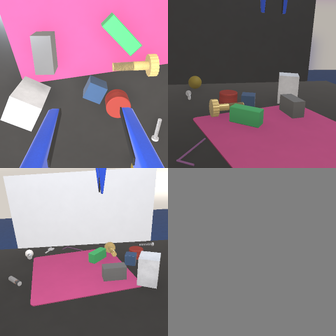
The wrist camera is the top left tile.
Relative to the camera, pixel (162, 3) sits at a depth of 29.5 cm.
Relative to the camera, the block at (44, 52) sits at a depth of 29.7 cm.
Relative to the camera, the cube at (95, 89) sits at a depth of 33.0 cm.
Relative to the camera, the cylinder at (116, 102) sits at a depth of 34.0 cm.
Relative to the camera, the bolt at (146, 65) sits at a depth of 31.2 cm.
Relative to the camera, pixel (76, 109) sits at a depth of 38.9 cm.
